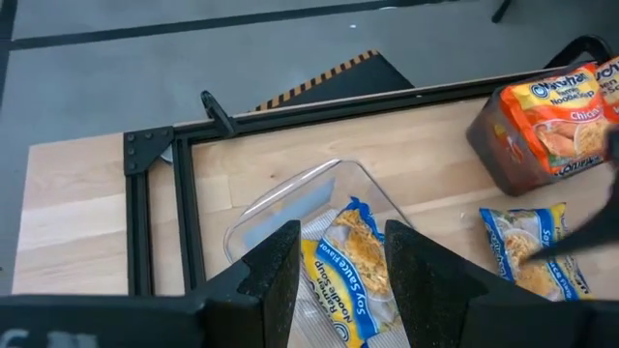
point 418,291 depth estimate:
7.8 cm
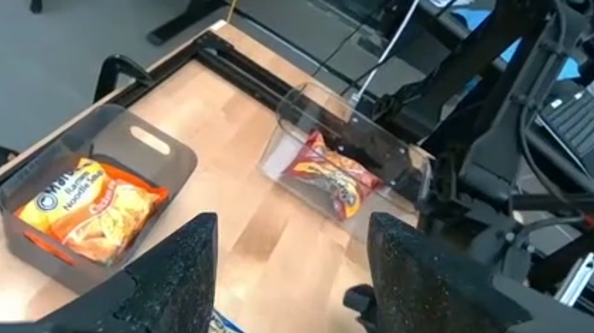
point 150,278 depth estimate:
7.0 cm
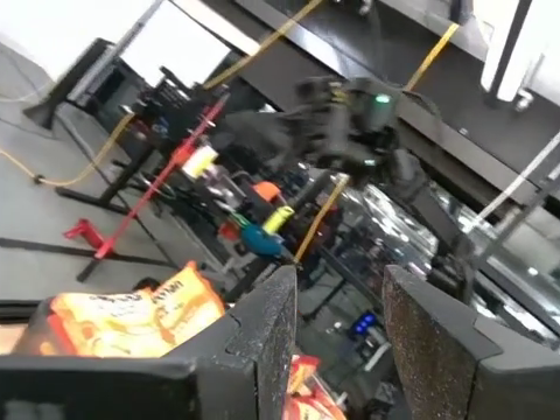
point 462,259 depth estimate:
60.7 cm
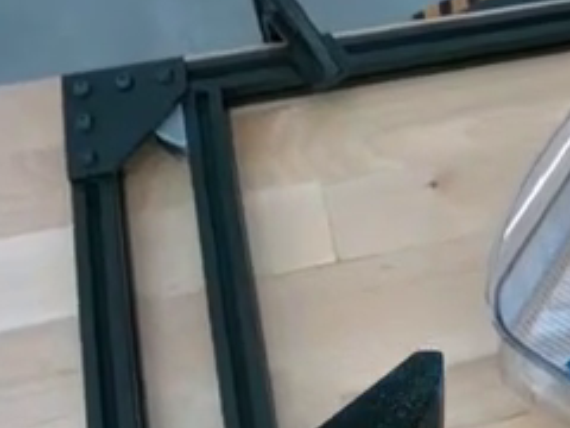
point 476,248 depth estimate:
37.5 cm
